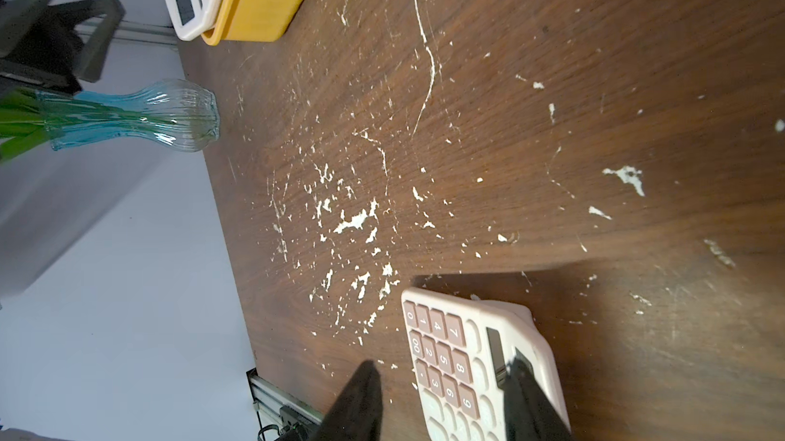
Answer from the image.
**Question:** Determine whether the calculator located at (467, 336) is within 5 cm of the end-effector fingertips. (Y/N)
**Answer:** N

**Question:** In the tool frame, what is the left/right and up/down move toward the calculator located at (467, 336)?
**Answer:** 1.7 cm right / 6.5 cm down

